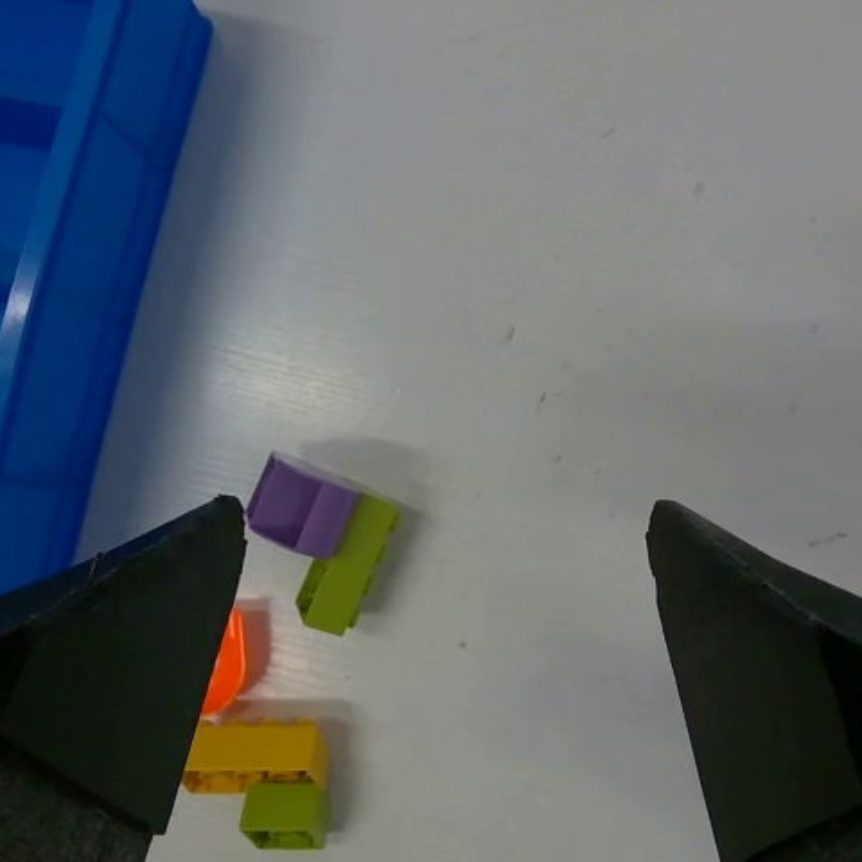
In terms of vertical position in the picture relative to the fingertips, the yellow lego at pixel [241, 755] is further down.
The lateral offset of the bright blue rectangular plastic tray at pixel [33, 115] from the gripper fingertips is 0.201 m to the left.
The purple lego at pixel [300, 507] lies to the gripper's left.
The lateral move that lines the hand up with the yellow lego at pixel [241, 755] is 0.095 m to the left.
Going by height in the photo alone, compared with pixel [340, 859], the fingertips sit higher.
